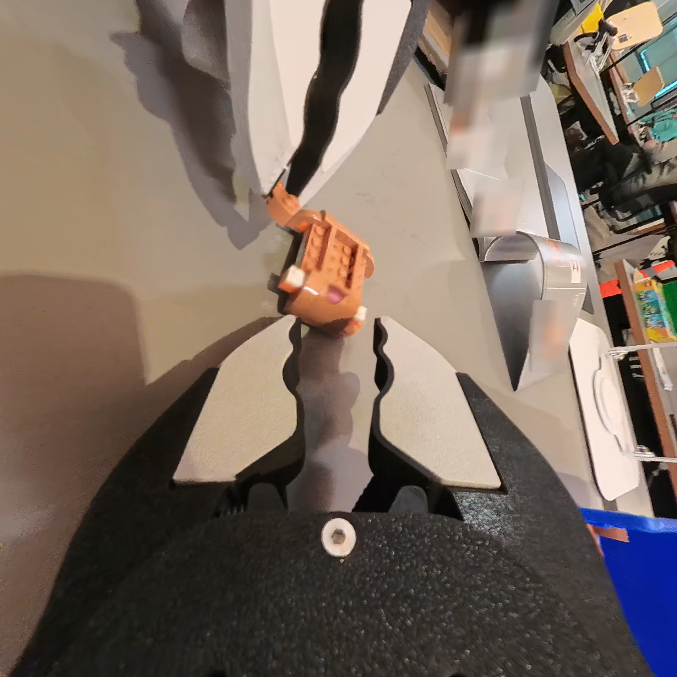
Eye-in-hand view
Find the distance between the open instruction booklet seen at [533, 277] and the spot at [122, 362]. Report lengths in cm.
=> I get 41.2 cm.
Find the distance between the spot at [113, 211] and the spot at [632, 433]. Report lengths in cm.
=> I get 65.5 cm.
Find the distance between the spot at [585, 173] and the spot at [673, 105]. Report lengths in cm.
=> I get 100.0 cm.
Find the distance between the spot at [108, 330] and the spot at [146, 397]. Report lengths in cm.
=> I get 3.0 cm.
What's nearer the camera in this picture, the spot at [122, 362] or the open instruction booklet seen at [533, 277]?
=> Should be the spot at [122, 362].
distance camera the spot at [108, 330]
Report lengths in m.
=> Roughly 0.110 m from the viewpoint.
